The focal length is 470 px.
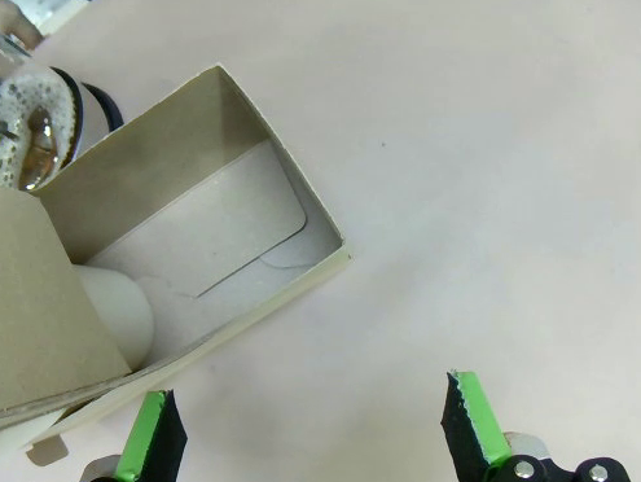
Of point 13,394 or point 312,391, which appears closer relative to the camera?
point 13,394

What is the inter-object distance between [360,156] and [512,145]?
0.08 metres

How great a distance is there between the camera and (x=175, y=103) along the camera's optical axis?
17.4 centimetres

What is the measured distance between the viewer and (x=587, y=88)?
0.24 m

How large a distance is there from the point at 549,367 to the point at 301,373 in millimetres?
134

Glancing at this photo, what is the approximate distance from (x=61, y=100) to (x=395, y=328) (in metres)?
0.20

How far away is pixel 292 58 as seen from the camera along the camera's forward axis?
26.0cm

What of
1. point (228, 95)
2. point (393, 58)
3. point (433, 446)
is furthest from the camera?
point (393, 58)

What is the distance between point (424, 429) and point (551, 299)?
0.316ft

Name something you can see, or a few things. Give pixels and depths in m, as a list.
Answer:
- carrier (215,200): 0.255 m
- white cup (121,319): 0.214 m

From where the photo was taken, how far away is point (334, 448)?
233mm

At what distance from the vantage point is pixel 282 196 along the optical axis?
25.1 centimetres

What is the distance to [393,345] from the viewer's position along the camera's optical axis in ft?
0.77

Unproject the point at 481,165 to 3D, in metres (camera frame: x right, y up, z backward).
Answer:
(0.086, 0.041, -0.241)

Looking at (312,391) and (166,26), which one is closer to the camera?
(312,391)

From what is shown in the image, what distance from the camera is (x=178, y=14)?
0.900 feet

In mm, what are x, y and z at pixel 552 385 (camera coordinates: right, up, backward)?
(125, -76, -223)

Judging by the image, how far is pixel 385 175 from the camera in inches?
9.70
